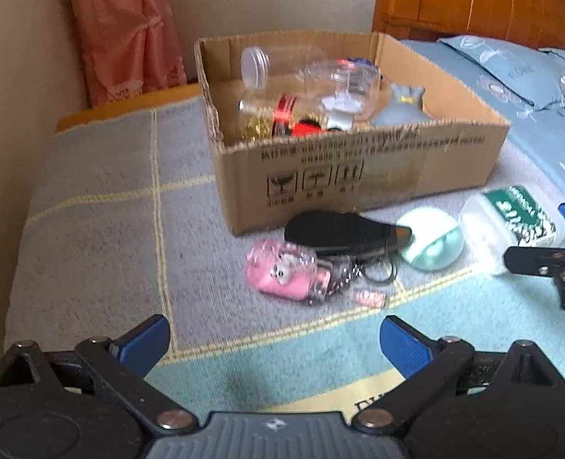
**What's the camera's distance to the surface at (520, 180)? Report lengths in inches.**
I'd estimate 12.3in.

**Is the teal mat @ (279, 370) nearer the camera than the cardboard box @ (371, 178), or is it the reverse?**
Closer: the teal mat

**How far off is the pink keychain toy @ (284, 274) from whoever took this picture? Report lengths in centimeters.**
Looks like 20.1cm.

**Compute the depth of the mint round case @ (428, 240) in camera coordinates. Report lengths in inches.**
Depth: 8.8in.

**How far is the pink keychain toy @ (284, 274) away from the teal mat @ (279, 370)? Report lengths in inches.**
The distance is about 2.2in.

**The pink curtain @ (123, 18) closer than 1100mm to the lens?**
yes

